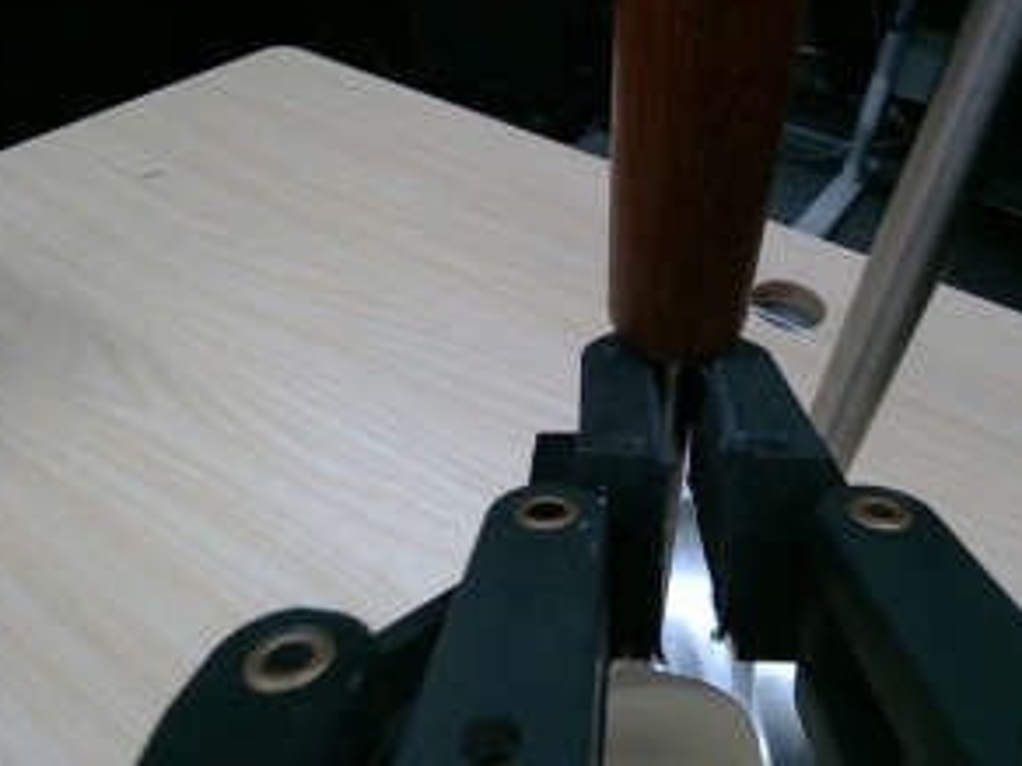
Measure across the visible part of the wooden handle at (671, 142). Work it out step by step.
Real size ≈ 1.7 cm
Edges: (612, 141), (773, 145)
Size in pixels = √((773 - 612)² + (145 - 141)²) = 161 px
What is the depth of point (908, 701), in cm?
5.5
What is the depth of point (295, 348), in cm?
43.2
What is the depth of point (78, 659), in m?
0.298
